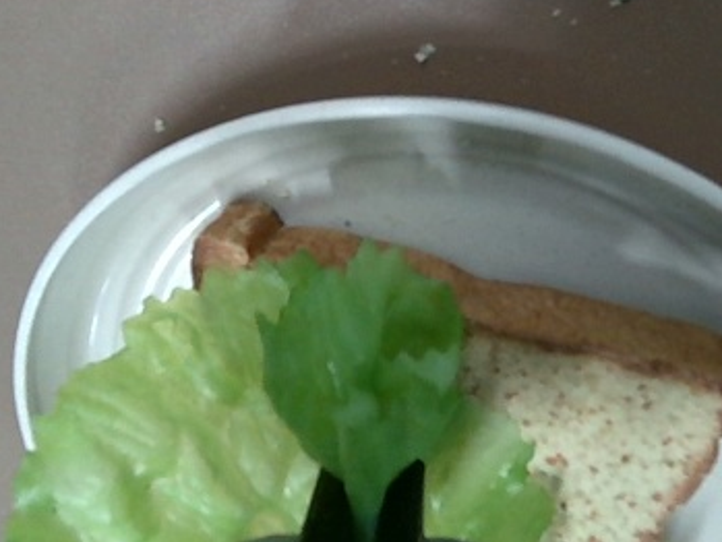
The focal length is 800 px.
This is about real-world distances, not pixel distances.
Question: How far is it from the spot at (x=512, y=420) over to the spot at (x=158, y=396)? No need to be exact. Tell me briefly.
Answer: Close to 73 mm.

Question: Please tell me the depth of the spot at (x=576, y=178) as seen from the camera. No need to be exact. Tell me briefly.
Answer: About 152 mm from the camera.

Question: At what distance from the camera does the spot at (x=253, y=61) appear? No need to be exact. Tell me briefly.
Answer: 165 mm from the camera.

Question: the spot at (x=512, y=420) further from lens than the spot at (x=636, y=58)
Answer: yes

